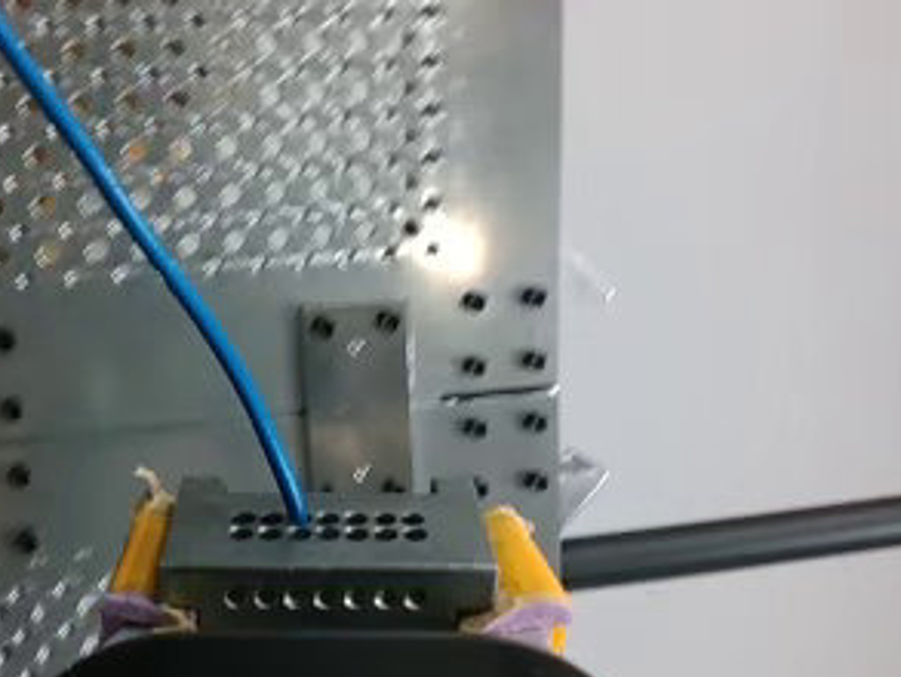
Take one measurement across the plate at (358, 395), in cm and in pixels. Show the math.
Actual size ≈ 5.0 cm
Opposite edges: (302, 409), (407, 405)
Size in pixels = √((407 - 302)² + (409 - 405)²) = 105 px
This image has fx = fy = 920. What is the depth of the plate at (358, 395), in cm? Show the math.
Distance from the camera = focal length · actual size / size in pixels = 920 · 5.0 / 105 = 43.8 cm
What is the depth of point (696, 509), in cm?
48.7
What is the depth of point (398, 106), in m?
0.41
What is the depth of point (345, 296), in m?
0.43
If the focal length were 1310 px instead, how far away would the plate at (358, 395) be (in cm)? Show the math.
Distance from the camera = focal length · actual size / size in pixels = 1310 · 5.0 / 105 = 62.4 cm
